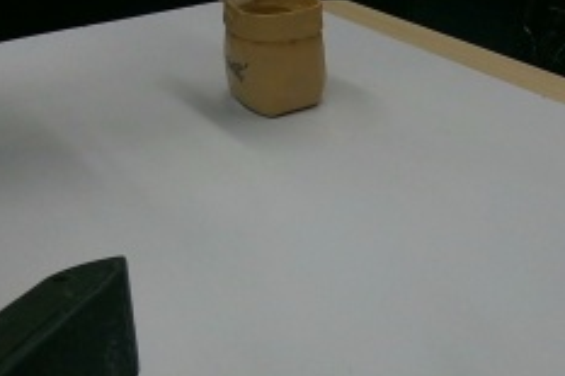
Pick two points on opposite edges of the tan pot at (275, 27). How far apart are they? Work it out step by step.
Physical size ≈ 7.1 cm
Edges: (225, 51), (322, 47)
Size in pixels = √((322 - 225)² + (51 - 47)²) = 97 px
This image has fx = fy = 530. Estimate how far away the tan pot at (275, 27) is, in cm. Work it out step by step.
Depth = focal length × physical size / size in pixels = 530 × 7.1 / 97 = 38.8 cm
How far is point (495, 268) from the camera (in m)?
0.274
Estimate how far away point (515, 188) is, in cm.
33.3
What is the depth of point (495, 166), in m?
0.351
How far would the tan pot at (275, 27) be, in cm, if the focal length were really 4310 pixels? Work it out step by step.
Depth = focal length × physical size / size in pixels = 4310 × 7.1 / 97 = 315.5 cm
